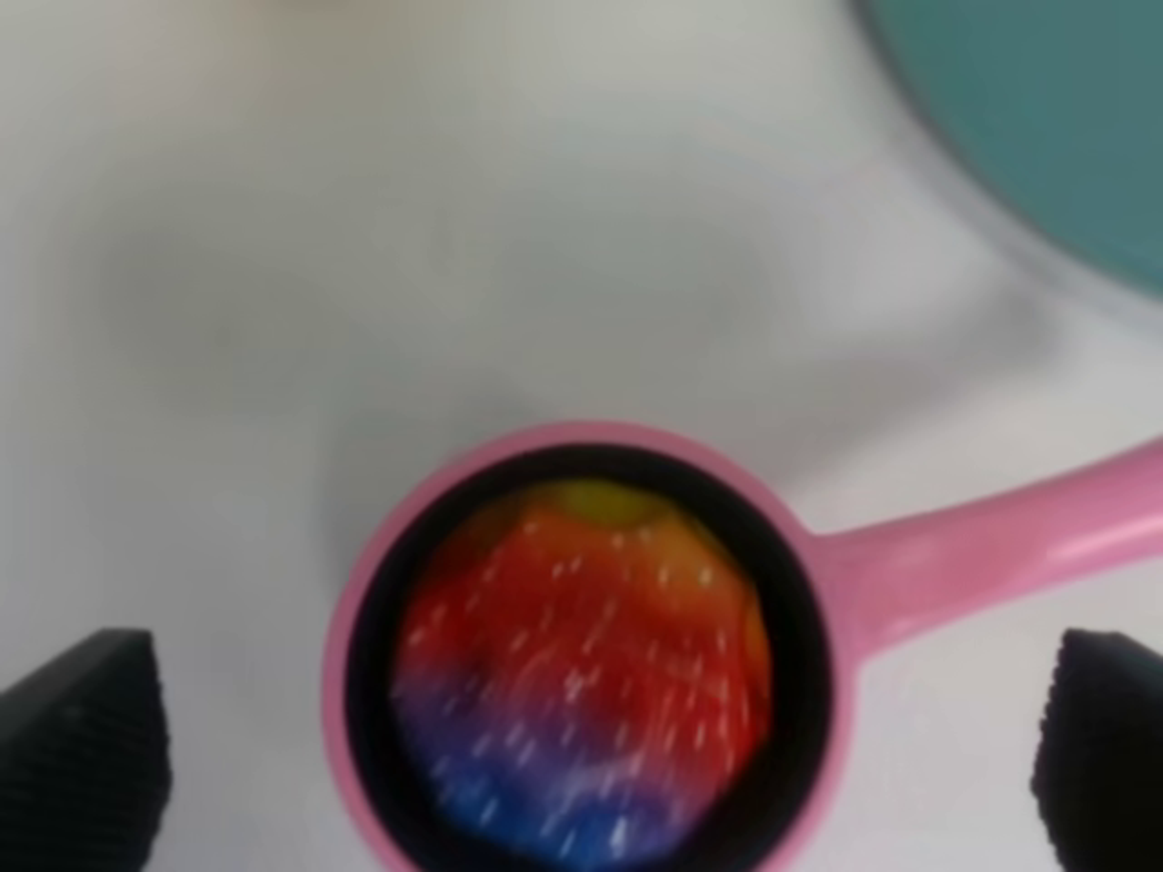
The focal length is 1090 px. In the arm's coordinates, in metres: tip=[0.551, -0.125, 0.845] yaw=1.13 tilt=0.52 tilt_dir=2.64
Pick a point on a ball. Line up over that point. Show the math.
Ball: at (582, 674)
Going straight down, the gripper lands at: (598, 685)
Offset right in the image ~ -0.002 m
Offset up in the image ~ 0.001 m
Image right, in the arm's axes = (cos(yaw), sin(yaw)) = (cos(1.13), sin(1.13)) = (0.427, 0.904)
Image up, in the arm's axes = (-sin(yaw), cos(yaw)) = (-0.904, 0.427)
Move = offset right * image right + offset up * image up = -0.002 * (0.427, 0.904) + 0.001 * (-0.904, 0.427) = (-0.002, -0.001) m
New position = tip + move = (0.551, -0.125) + (-0.002, -0.001) = (0.549, -0.126) m
Distance to move = sqrt((-0.002)**2 + (-0.001)**2) = 0.002 m
Lined up before the move (within 0.02 m)? 0.002 < 0.02, so yes
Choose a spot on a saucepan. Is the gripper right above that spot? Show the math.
Saucepan: at (982, 565)
Going straight down, the gripper lands at: (598, 685)
Offset right in the image ~ 0.060 m
Offset up in the image ~ 0.017 m
Image right, in the arm's axes = (cos(yaw), sin(yaw)) = (cos(1.13), sin(1.13)) = (0.427, 0.904)
Image up, in the arm's axes = (-sin(yaw), cos(yaw)) = (-0.904, 0.427)
Move = offset right * image right + offset up * image up = 0.060 * (0.427, 0.904) + 0.017 * (-0.904, 0.427) = (0.010, 0.061) m
New position = tip + move = (0.551, -0.125) + (0.010, 0.061) = (0.561, -0.064) m
Distance to move = sqrt(0.010**2 + 0.061**2) = 0.062 m
Lined up (within 0.02 m)? 0.062 >= 0.02, so no
